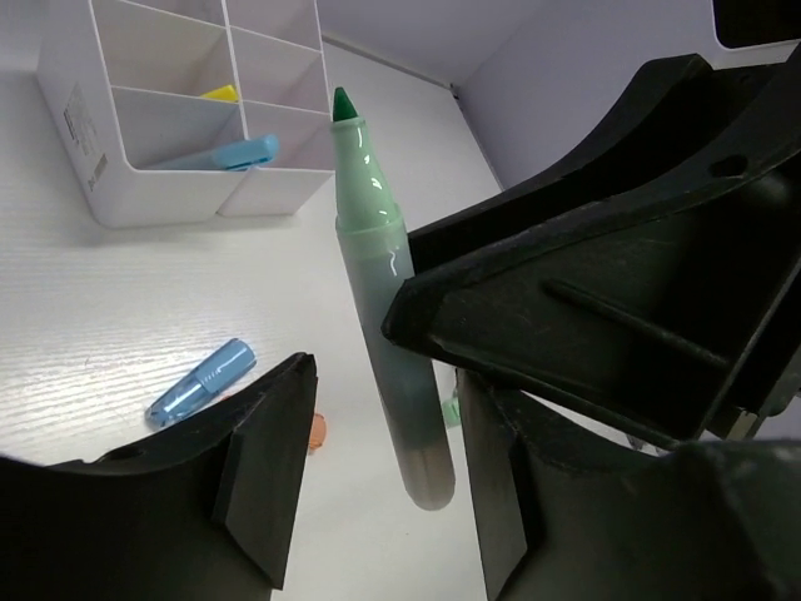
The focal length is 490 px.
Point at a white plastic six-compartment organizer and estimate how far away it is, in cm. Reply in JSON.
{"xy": [129, 68], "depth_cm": 35.0}
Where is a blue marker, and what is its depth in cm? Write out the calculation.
Location: (232, 359)
Endpoints: (151, 424), (248, 348)
Size in pixels = √((248 - 151)² + (424 - 348)²) = 123 px
Real size ≈ 8.3 cm
Distance from the camera = focal length · real size / size in pixels = 490 · 8.3 / 123 = 33.1 cm
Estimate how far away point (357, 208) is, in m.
0.093
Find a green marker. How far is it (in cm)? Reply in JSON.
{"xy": [371, 228], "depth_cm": 9.3}
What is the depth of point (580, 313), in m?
0.110
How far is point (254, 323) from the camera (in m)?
0.399
